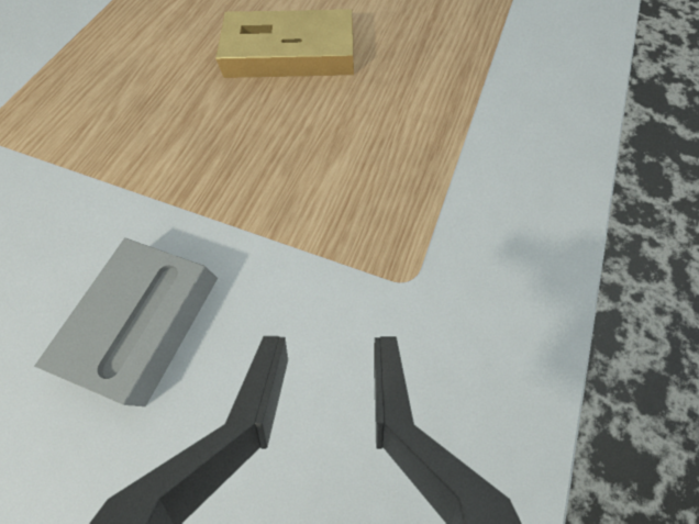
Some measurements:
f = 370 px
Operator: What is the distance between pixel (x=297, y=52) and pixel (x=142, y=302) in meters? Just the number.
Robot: 0.207
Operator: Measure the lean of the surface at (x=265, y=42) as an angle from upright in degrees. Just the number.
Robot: 90
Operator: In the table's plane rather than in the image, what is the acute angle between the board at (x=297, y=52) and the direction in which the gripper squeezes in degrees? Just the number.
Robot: 2
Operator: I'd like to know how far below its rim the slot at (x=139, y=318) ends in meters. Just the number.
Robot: 0.004
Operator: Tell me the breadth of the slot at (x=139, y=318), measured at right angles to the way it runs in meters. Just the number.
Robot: 0.012
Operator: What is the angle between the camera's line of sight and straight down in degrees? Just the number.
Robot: 24
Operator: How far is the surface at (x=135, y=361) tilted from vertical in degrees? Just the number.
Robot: 90
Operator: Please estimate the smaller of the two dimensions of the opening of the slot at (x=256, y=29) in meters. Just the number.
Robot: 0.010
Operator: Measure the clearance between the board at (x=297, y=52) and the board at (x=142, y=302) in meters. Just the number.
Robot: 0.153
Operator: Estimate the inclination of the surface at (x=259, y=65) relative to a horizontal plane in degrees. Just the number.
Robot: 90
